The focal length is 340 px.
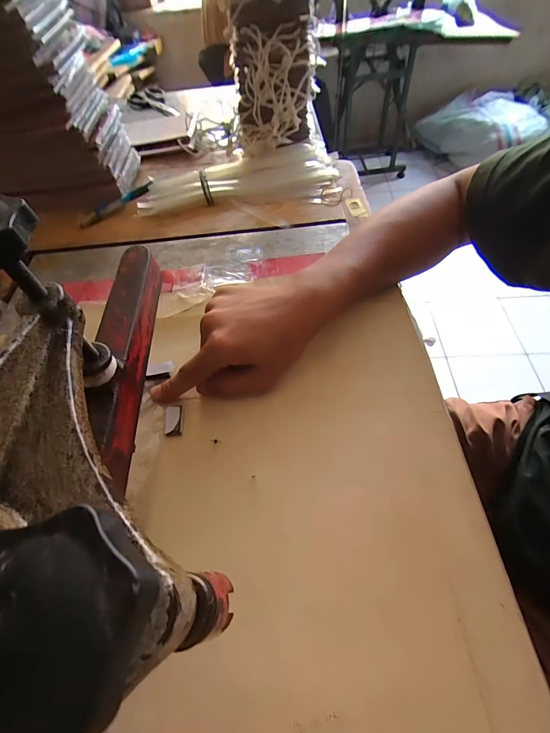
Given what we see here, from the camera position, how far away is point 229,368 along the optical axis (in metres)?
0.279

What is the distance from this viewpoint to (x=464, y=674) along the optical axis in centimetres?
18.9

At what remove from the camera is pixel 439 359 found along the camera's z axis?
1520 millimetres

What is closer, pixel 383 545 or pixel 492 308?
pixel 383 545

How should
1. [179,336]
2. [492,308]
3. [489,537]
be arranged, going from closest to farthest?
[489,537], [179,336], [492,308]

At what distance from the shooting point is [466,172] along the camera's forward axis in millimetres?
361

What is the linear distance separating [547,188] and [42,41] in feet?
1.727

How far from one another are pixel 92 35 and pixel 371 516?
250.8cm

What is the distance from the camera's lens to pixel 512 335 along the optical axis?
4.802 ft

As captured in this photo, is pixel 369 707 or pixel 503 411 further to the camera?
pixel 503 411

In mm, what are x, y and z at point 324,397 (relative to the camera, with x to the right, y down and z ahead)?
(42, 27, 292)

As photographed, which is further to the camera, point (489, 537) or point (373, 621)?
point (489, 537)

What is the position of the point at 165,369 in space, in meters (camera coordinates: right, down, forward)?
(-0.103, 0.002, 0.317)

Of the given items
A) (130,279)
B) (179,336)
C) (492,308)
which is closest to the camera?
(130,279)

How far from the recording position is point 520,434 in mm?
458

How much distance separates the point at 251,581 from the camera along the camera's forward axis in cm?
22.1

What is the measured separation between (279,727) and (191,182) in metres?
0.564

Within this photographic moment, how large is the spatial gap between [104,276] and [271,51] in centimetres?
39.0

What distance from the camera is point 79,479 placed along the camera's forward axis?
0.118 meters

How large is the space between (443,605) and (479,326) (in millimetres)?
1484

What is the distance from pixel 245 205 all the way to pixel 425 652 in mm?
504

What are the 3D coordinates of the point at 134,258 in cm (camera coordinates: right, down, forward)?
(-11.6, -8.9, 28.0)

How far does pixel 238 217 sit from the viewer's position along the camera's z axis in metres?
0.470
